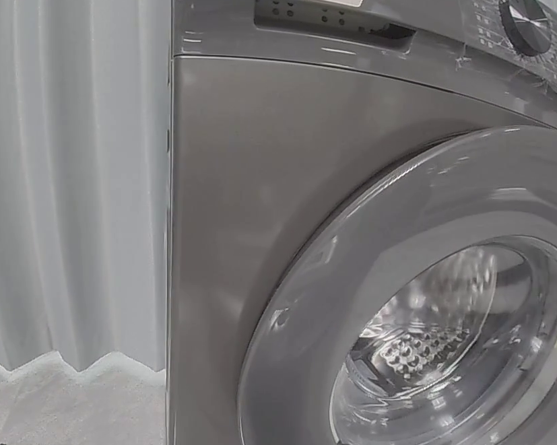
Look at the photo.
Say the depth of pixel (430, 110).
28.1 centimeters

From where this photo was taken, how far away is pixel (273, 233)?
27.4 centimeters

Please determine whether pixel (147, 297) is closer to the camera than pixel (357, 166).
no

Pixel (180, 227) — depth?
25.2 centimeters

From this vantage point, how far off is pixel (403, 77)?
26.6 centimeters

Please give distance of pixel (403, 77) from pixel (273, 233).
15.5 centimeters

